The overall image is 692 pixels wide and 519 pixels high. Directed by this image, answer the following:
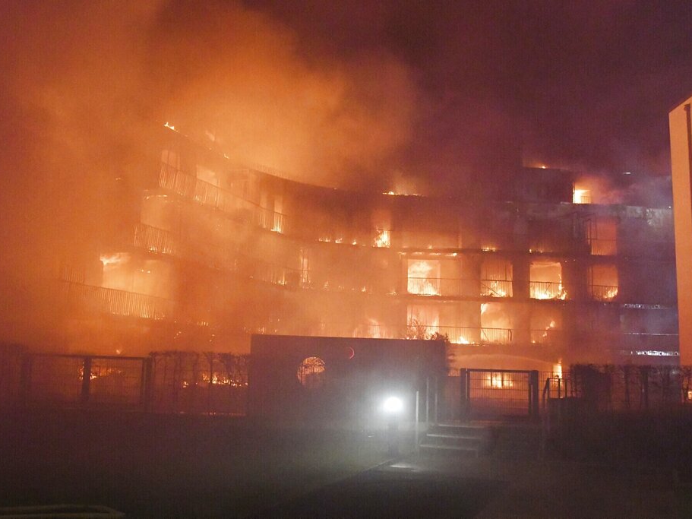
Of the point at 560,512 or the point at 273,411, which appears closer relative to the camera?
the point at 560,512

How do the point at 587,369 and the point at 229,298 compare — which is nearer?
the point at 587,369

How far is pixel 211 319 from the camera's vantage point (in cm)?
2619

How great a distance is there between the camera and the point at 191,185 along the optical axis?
2503 centimetres

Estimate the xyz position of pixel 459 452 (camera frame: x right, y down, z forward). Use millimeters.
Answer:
(1976, 3371, 12292)

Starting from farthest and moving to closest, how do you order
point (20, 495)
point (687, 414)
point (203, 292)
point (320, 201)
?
point (320, 201) → point (203, 292) → point (687, 414) → point (20, 495)

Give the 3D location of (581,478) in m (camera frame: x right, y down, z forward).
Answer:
(3.47, 3.23, 10.42)

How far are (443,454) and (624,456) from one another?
2.97 metres

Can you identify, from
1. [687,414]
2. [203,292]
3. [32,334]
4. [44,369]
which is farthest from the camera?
[203,292]

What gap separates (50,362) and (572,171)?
30188 mm

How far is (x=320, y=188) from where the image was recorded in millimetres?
32888

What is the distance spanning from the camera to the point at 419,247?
3402 cm

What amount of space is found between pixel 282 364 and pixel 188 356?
2.36 meters

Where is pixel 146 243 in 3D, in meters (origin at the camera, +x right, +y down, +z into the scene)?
(-6.56, -0.52, 22.90)

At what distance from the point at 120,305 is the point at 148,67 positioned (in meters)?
7.29

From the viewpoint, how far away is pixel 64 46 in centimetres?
1747

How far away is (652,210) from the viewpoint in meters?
34.9

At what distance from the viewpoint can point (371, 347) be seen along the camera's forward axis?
53.0ft

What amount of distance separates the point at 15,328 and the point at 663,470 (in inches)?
599

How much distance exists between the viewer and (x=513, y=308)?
33983 millimetres

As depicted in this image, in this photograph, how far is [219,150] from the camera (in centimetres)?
2856

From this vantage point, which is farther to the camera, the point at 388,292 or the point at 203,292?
the point at 388,292

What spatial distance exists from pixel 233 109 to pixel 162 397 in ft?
52.9
